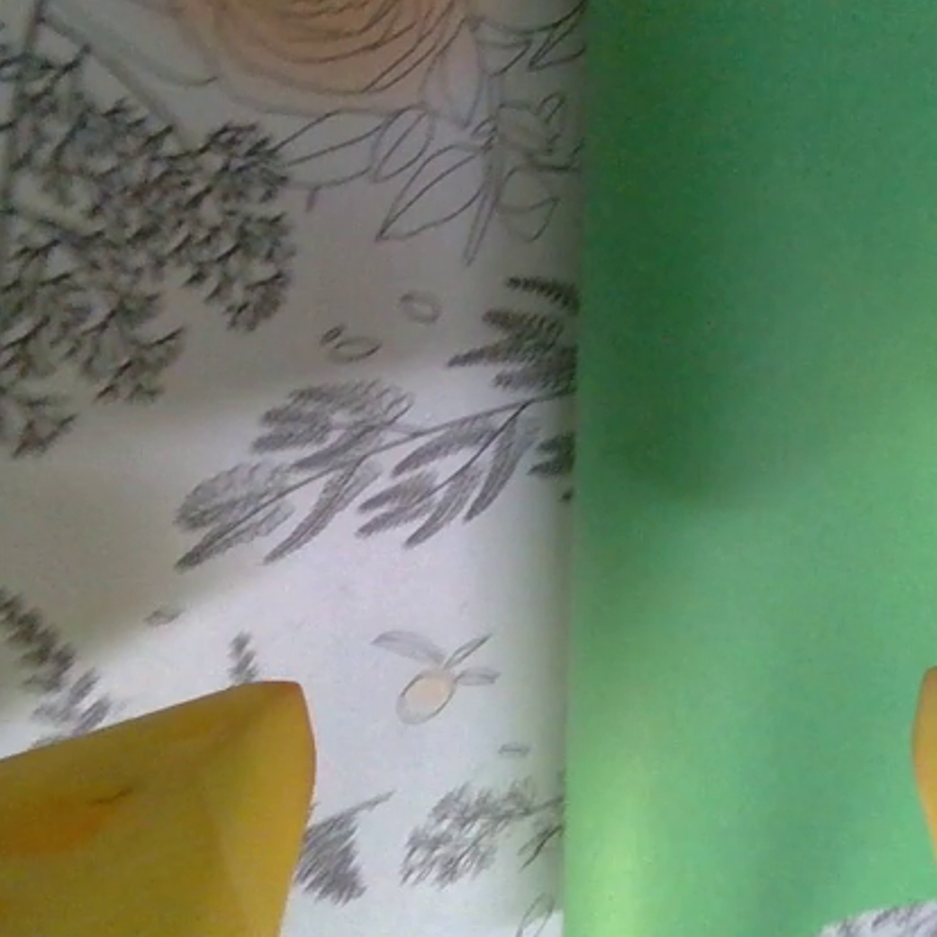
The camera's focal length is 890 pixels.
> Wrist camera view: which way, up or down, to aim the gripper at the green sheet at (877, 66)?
up
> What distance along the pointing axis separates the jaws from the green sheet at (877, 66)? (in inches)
1.9in
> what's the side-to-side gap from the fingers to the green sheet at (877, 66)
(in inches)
1.3in to the right
